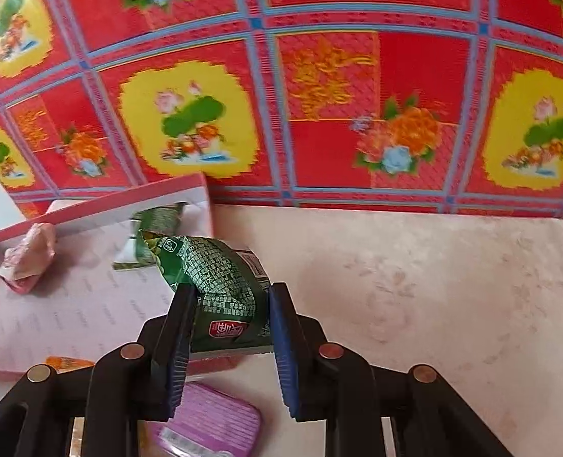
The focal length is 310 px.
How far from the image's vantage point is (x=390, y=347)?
0.591ft

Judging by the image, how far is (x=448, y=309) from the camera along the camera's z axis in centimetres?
19.0

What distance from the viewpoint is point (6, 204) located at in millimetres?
379

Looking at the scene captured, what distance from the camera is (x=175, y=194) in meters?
0.28

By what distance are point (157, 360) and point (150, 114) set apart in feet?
0.69

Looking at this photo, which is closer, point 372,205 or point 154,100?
point 154,100

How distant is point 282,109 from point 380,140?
7.5 centimetres

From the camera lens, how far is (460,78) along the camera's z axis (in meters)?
0.17

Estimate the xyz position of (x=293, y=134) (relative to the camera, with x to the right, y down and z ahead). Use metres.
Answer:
(0.010, -0.070, 0.225)

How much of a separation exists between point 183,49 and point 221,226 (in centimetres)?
14.9

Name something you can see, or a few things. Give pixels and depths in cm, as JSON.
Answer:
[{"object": "green packet", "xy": [229, 292], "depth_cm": 11.2}]

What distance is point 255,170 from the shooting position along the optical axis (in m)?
0.26

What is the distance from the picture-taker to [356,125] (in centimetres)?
21.1

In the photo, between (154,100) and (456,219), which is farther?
(456,219)

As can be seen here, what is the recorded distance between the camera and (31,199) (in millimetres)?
342

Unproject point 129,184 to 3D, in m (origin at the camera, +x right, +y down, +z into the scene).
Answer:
(-0.155, -0.045, 0.292)

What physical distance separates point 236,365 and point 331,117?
0.582 ft
